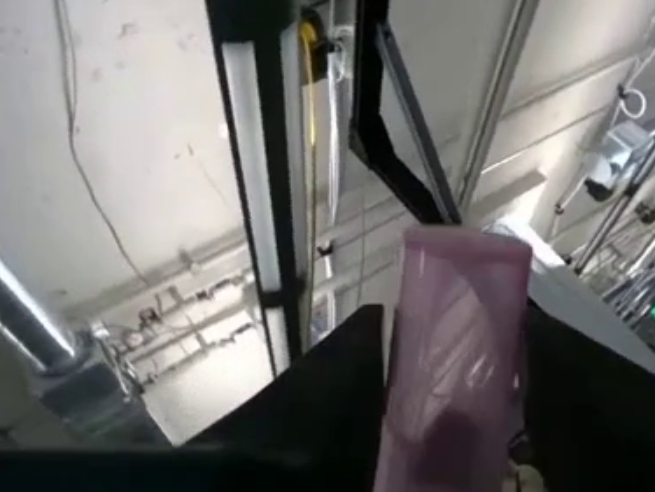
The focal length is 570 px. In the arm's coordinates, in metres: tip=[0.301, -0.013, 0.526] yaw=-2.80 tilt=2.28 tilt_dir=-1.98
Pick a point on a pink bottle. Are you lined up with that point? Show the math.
Pink bottle: pixel (452, 370)
Where the gripper would land, going straight down: (515, 396)
Offset right in the image ≈ -0.008 m
Offset up in the image ≈ -0.009 m, ignoring height (the point only appears above the landing spot because of the viewpoint)
Image right, in the arm's axes = (cos(yaw), sin(yaw)) = (cos(-2.80), sin(-2.80)) = (-0.942, -0.335)
Image up, in the arm's axes = (-sin(yaw), cos(yaw)) = (0.335, -0.942)
Move = offset right * image right + offset up * image up = -0.008 * (-0.942, -0.335) + (-0.009) * (0.335, -0.942) = (0.005, 0.011) m
Target = tip + move = (0.301, -0.013) + (0.005, 0.011) = (0.306, -0.002) m
Length of the move = sqrt(0.005^2 + 0.011^2) = 0.012 m
Lined up (within 0.02 m)? 0.012 < 0.02, so yes
